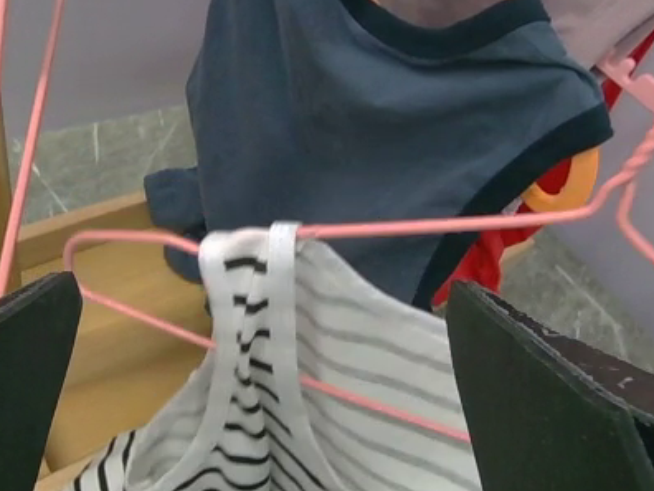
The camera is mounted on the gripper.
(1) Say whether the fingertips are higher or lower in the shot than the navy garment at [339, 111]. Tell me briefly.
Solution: In the shot, the fingertips appear lower than the navy garment at [339, 111].
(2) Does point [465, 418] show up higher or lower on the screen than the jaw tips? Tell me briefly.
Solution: Point [465, 418] is lower in the image.
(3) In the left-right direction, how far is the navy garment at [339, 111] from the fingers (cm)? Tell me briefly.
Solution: Estimate: 3.5 centimeters to the right.
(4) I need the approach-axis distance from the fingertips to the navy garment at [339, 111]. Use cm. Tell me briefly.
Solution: It's 21.9 centimeters.
